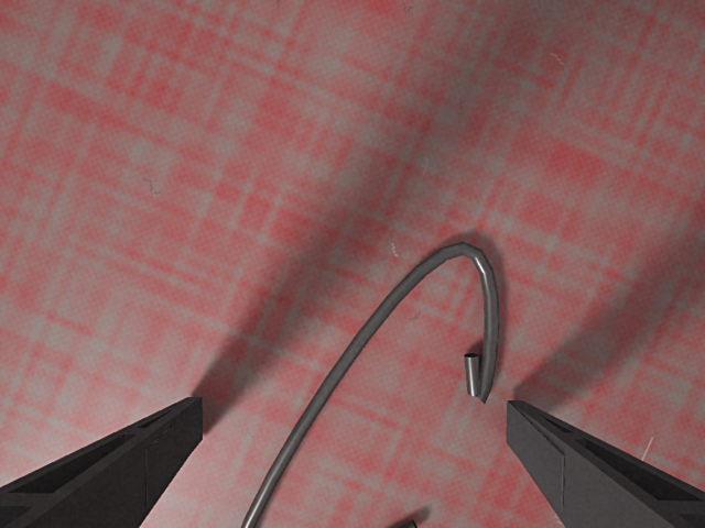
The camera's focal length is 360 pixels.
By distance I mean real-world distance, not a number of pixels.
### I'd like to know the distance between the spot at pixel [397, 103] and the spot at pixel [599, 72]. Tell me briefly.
Around 7.0 centimeters.

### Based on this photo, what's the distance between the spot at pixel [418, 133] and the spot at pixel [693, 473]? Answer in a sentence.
It's about 15.5 centimeters.

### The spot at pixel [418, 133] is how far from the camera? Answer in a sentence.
I'd estimate 12.3 centimeters.

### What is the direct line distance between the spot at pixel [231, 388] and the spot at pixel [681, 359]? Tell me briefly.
Close to 15.8 centimeters.

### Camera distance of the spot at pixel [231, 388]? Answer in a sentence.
I'd estimate 12.5 centimeters.

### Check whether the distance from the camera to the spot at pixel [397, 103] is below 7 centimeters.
No

